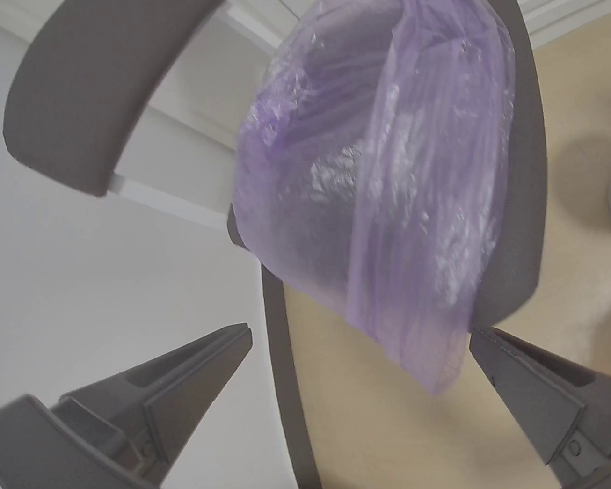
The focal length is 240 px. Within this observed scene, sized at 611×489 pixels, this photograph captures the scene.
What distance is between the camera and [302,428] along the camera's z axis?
0.71 m

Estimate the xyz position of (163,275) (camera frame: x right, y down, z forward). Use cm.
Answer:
(-39.5, 9.3, 65.1)

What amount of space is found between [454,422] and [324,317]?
46.3 centimetres

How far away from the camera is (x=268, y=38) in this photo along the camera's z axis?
35.0 cm

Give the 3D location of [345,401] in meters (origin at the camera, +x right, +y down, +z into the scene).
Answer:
(0.095, 0.458, 0.641)

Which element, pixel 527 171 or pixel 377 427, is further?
pixel 377 427

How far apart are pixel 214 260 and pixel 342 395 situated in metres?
0.56

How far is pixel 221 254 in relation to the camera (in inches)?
32.07

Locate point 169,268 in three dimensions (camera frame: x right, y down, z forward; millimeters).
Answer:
(-390, 74, 670)

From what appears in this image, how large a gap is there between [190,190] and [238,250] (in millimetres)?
260

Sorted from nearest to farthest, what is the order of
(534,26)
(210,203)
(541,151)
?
(541,151) → (534,26) → (210,203)

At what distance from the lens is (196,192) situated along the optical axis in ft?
2.65

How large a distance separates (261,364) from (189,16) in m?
0.85

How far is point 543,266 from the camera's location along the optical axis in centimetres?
34.5

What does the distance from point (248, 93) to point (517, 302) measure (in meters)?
0.64

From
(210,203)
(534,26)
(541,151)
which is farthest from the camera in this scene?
(210,203)

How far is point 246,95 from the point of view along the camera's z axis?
53.1cm

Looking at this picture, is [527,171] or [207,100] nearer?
[527,171]

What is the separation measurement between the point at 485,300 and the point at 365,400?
0.63 m

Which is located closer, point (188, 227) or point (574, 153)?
point (574, 153)

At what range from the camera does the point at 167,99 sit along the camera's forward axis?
1.680 ft

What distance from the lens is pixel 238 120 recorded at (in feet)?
1.97

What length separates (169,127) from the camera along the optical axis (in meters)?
0.62
